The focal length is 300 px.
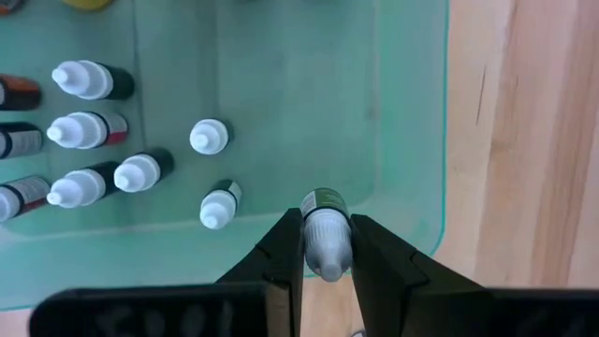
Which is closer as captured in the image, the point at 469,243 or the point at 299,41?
the point at 299,41

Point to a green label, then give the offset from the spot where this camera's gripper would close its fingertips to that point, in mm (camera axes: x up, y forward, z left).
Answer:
[331,198], offset (8, 12, -2)

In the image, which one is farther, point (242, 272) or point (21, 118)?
point (21, 118)

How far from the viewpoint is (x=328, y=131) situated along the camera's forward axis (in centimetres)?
19.0

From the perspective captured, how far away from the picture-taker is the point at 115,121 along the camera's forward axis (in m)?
0.165

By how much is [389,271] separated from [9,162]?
0.218 meters

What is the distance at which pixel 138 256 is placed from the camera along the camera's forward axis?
0.193 m

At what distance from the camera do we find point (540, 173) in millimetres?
216

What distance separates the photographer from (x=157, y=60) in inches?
6.78

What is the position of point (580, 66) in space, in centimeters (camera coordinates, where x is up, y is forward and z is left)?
(7.0, 20.1, -18.7)

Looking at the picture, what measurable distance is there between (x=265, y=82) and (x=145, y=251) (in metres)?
0.131

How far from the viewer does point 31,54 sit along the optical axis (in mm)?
165

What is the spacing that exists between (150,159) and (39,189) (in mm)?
74

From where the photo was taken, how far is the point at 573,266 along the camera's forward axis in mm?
236

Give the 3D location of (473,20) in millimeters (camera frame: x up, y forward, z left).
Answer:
(95, 189, -108)

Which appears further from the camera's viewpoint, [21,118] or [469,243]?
[469,243]

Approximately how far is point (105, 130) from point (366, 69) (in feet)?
0.489

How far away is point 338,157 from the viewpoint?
194 mm
